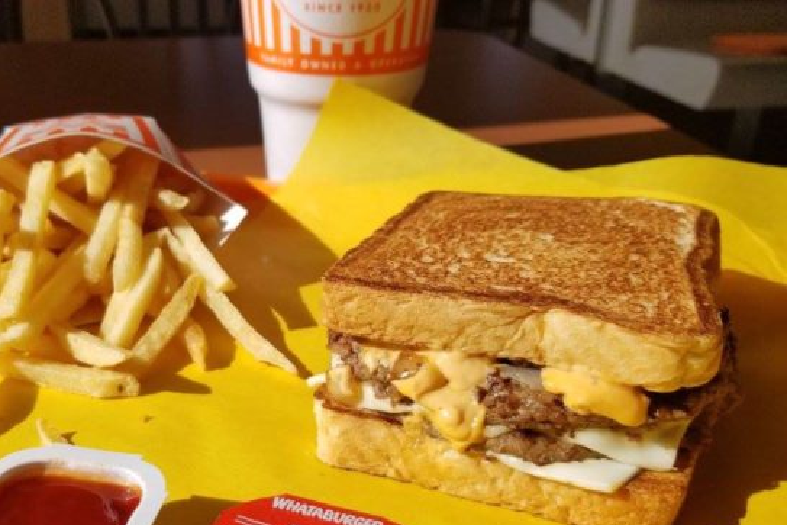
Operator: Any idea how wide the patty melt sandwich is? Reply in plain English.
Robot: The real-world width of the patty melt sandwich is close to 0.119 m.
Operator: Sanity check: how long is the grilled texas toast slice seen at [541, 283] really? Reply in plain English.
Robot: The real-world length of the grilled texas toast slice seen at [541, 283] comes to approximately 0.117 m.
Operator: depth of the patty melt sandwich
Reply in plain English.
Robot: The patty melt sandwich is at a depth of 0.384 m.
